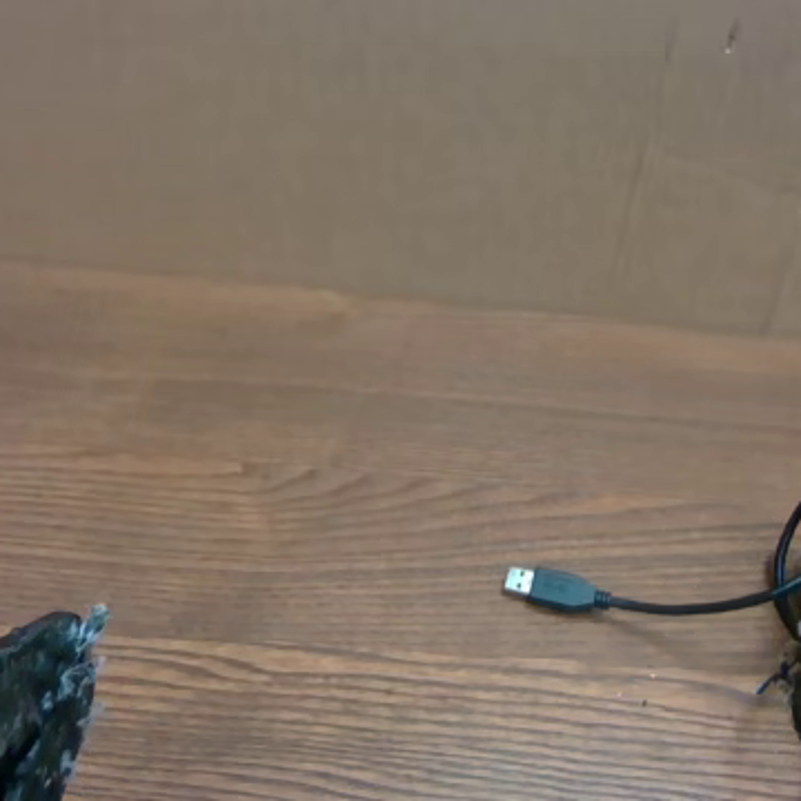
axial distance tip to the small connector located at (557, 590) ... 19 centimetres
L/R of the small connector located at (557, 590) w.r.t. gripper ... right
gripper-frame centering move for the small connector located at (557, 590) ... right: 5 centimetres, down: 15 centimetres
